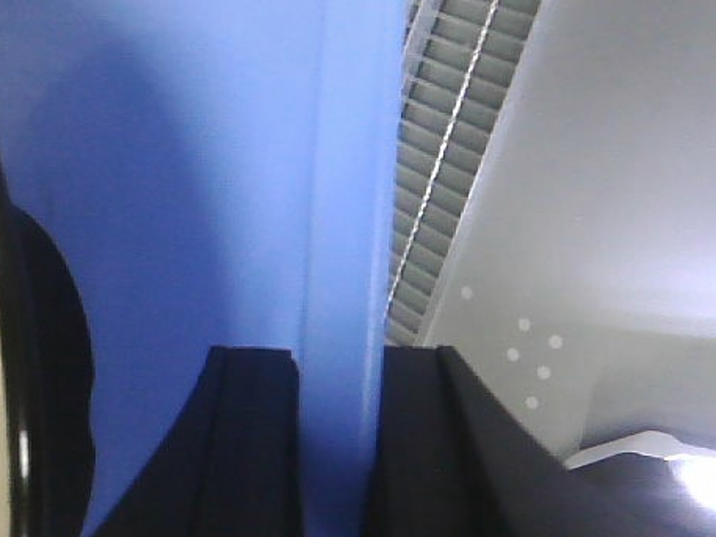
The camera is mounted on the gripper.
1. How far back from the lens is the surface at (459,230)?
About 48.2in.
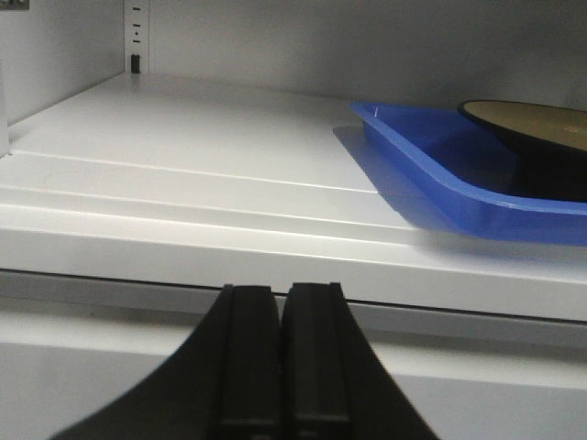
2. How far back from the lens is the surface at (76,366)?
About 9.9in.
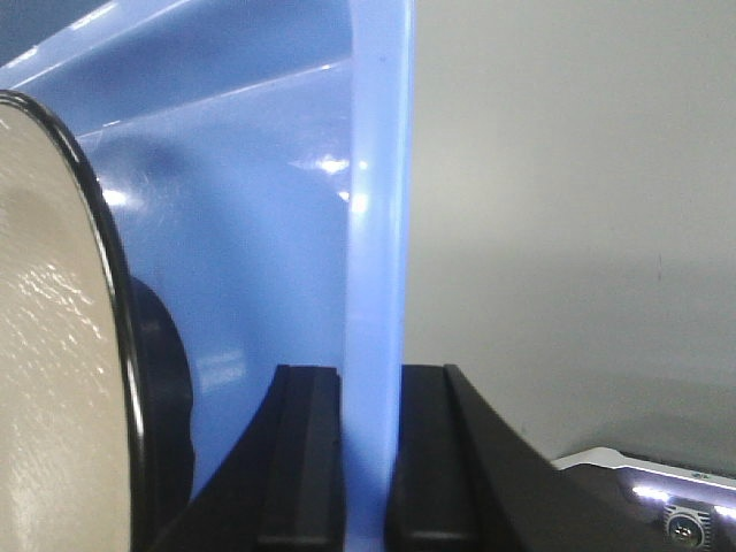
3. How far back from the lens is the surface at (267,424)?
About 3.8in.
